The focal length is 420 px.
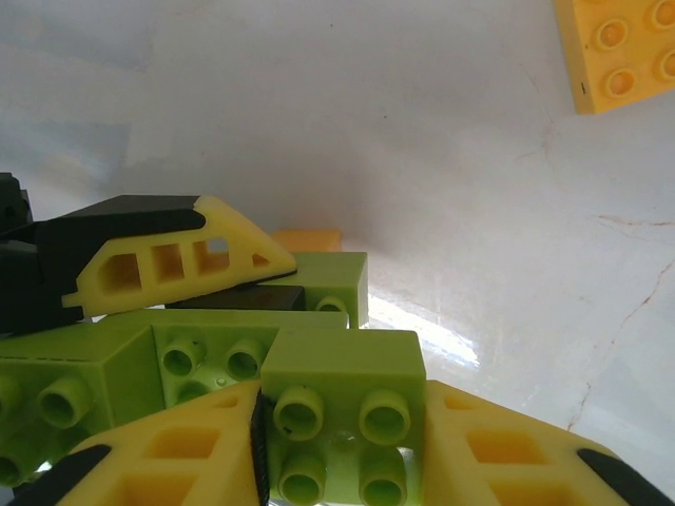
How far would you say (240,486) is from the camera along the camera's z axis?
0.066 meters

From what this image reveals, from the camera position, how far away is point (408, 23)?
166 millimetres

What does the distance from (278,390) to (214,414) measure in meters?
0.012

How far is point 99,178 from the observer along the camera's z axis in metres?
0.215

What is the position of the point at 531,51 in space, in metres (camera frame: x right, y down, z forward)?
(0.076, -0.079, 0.160)

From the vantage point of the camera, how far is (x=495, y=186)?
178mm

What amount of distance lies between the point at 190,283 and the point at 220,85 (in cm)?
11.3

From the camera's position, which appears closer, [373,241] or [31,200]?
[373,241]

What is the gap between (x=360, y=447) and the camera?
81 mm

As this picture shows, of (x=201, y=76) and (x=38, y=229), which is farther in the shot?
(x=201, y=76)

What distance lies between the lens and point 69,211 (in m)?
0.225

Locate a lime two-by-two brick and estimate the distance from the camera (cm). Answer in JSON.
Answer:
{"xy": [343, 395], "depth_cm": 7.7}

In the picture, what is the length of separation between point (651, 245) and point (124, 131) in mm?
246

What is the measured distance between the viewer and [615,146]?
16.4 cm

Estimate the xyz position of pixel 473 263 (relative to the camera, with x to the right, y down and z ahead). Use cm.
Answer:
(6.3, 0.5, 19.0)

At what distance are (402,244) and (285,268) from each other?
0.080 meters

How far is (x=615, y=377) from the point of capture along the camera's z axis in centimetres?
19.2

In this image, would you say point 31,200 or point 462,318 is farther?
point 31,200
